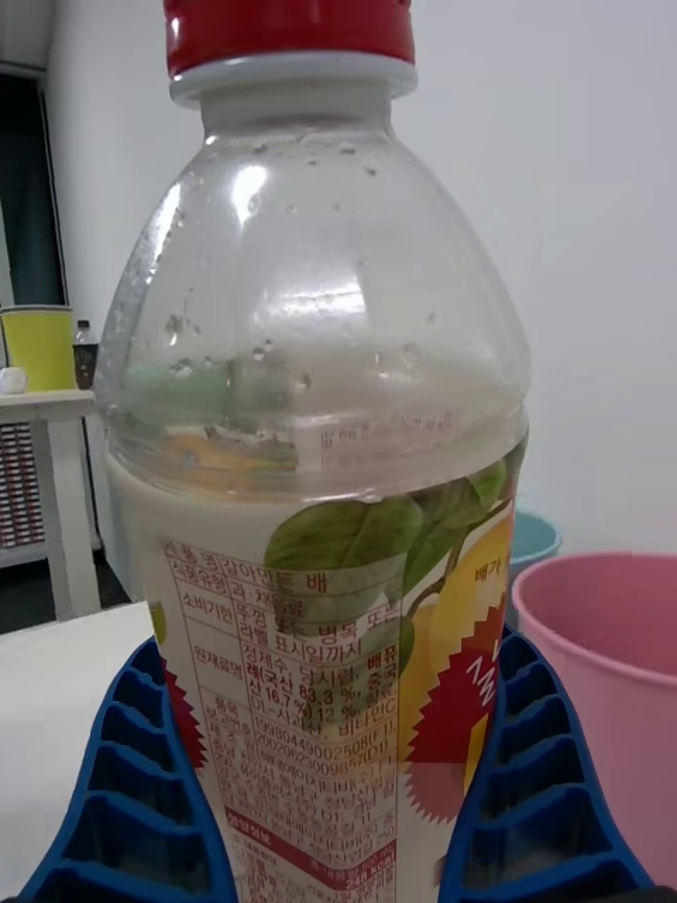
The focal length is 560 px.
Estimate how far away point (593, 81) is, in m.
0.453
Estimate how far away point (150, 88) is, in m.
1.366
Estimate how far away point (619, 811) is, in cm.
26.7
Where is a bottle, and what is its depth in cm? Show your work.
Position in the image: (85, 349)
Edge pixels: (86, 319), (86, 388)
Size in pixels = 388 - 319 = 69 px
Physical size ≈ 18.3 cm
Distance from the camera = focal length × physical size / size in pixels = 560 × 18.3 / 69 = 148.5 cm
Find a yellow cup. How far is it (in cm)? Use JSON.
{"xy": [43, 343], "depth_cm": 151.6}
